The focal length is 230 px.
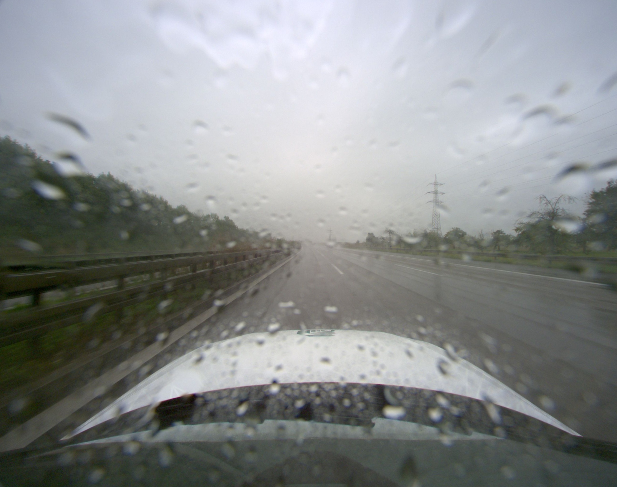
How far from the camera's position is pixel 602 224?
21.8 meters

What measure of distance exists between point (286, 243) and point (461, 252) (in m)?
18.6

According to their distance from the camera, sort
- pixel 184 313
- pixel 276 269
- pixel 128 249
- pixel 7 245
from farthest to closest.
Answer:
pixel 128 249
pixel 7 245
pixel 276 269
pixel 184 313

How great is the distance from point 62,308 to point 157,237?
4837 cm

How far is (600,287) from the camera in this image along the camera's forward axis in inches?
286

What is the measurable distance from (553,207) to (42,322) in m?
44.5

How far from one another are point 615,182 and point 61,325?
3724cm

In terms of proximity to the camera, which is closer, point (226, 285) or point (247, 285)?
point (226, 285)

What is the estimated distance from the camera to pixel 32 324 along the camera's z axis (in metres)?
2.70

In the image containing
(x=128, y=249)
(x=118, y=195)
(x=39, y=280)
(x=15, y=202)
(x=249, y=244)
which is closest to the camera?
(x=39, y=280)

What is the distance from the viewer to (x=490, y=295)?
6.34m

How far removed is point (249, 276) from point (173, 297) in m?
4.63

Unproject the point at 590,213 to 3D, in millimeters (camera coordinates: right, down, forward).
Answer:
(27875, -2836, 23204)

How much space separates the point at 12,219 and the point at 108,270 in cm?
3330

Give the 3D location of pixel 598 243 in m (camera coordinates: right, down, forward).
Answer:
(28.21, 0.13, 22.81)

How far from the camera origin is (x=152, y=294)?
481 centimetres

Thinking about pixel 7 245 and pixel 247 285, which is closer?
pixel 247 285

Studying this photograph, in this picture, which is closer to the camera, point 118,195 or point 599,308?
point 599,308

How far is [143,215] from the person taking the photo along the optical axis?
127 feet

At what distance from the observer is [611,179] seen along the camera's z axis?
21.9 metres

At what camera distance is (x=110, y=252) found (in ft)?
96.3

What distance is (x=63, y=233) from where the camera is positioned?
27.4 metres

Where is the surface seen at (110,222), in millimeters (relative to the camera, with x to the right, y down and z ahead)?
(-31022, -2965, 35421)
